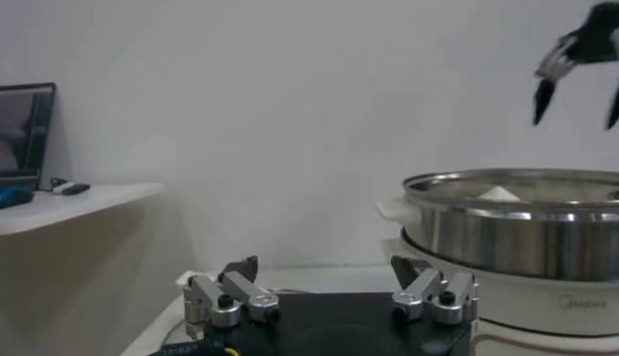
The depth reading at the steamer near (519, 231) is 30.7 cm.
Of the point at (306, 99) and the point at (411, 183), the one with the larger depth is the point at (306, 99).
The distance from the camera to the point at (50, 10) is 72.7 cm.
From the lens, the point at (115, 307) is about 81.5 cm away.
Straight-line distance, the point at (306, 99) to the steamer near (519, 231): 50.0 cm.
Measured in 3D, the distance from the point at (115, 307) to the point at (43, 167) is 37.7 cm.
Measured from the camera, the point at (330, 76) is 70.1 cm away.
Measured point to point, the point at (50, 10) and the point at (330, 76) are 63.0 cm apart.
